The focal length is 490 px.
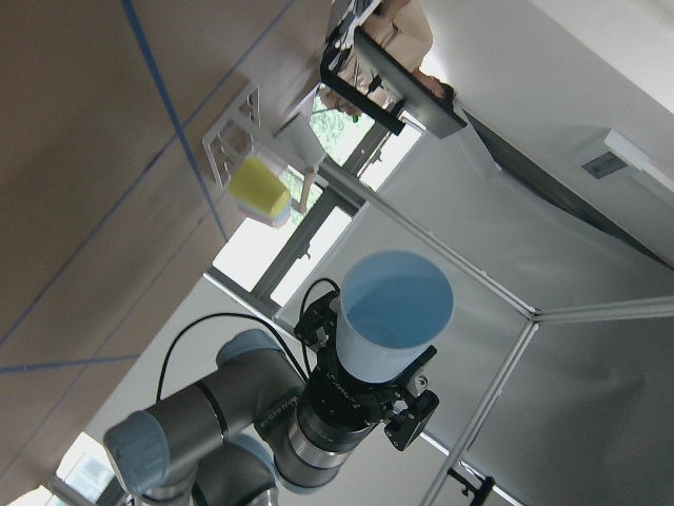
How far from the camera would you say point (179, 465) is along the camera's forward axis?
21.55 inches

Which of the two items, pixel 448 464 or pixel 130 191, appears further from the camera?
pixel 448 464

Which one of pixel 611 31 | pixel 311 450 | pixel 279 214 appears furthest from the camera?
pixel 611 31

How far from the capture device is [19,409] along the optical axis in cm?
81.6

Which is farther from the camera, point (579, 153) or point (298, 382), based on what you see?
point (579, 153)

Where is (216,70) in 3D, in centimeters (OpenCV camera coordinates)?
(-16.5, -25.2, 66.6)

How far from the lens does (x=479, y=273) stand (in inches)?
59.92

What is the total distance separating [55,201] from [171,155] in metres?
0.215

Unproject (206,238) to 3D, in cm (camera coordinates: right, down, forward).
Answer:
(-32.3, -4.2, 121.0)

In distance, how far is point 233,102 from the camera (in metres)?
0.792

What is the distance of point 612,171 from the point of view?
2723 mm

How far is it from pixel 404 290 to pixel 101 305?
2.142 feet

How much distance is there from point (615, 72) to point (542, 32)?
0.367 m

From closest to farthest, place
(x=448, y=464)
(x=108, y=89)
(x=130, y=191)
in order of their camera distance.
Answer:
(x=108, y=89)
(x=130, y=191)
(x=448, y=464)

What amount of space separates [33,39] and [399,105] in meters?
1.048

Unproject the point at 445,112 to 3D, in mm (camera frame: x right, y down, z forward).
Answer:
(234, -310, 1057)

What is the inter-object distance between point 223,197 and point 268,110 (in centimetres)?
23.2

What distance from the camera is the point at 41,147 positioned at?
0.450m

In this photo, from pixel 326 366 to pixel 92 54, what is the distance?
35.6 cm

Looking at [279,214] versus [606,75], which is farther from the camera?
[606,75]

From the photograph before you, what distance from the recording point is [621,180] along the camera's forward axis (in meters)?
2.743

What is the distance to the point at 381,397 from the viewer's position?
0.448m

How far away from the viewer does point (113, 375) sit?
126.3 cm
